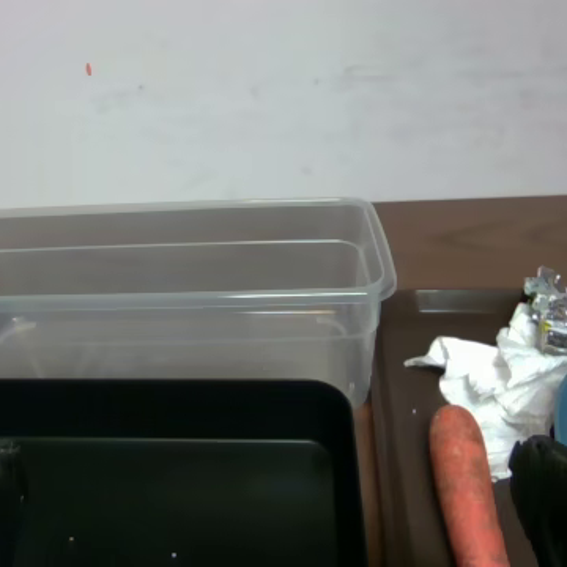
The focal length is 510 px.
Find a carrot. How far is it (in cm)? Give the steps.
Location: (462, 474)
Opposite edges: (438, 494), (490, 483)
Apparent size = √((490 - 438)² + (494 - 483)²) = 53 px
Physical size ≈ 2.6 cm
Depth = focal length · physical size / apparent size = 510 · 2.6 / 53 = 25.0 cm
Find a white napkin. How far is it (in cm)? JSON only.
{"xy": [500, 380], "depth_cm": 31.8}
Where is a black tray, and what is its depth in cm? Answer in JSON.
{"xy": [192, 471], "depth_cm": 29.2}
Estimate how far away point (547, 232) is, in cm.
52.7
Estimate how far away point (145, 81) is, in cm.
54.8
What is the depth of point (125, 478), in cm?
29.0
